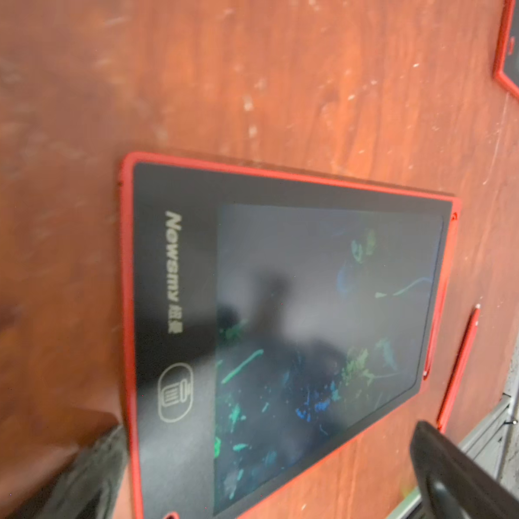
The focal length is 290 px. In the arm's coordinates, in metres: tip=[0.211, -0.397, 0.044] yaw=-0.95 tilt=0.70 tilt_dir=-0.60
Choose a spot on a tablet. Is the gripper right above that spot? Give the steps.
Tablet: at (284, 274)
Going straight down, the gripper lands at: (231, 390)
Error right in the picture ≈ 0.028 m
Error up in the picture ≈ 0.039 m
Picture right, in the arm's axes = (cos(yaw), sin(yaw)) = (cos(-0.95), sin(-0.95)) = (0.582, -0.813)
Picture up, in the arm's axes = (-sin(yaw), cos(yaw)) = (0.813, 0.582)
Move = error right × picture right + error up × picture up = 0.028 × (0.582, -0.813) + 0.039 × (0.813, 0.582) = (0.048, 0.000) m
Target = tip + move = (0.211, -0.397) + (0.048, 0.000) = (0.259, -0.397) m
Distance to move = √(0.048² + 0.000²) = 0.048 m
Lined up (within 0.02 m)? 0.048 ≥ 0.02, so no
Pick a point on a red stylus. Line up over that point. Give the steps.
Red stylus: at (446, 409)
Going straight down, the gripper lands at: (231, 390)
Error right in the picture ≈ 0.225 m
Error up in the picture ≈ -0.119 m
Picture right, in the arm's axes = (cos(yaw), sin(yaw)) = (cos(-0.95), sin(-0.95)) = (0.582, -0.813)
Picture up, in the arm's axes = (-sin(yaw), cos(yaw)) = (0.813, 0.582)
Move = error right × picture right + error up × picture up = 0.225 × (0.582, -0.813) + (-0.119) × (0.813, 0.582) = (0.034, -0.252) m
Target = tip + move = (0.211, -0.397) + (0.034, -0.252) = (0.245, -0.649) m
Distance to move = √(0.034² + (-0.252)²) = 0.254 m
Lined up before moving (within 0.02 m)? 0.254 ≥ 0.02, so no
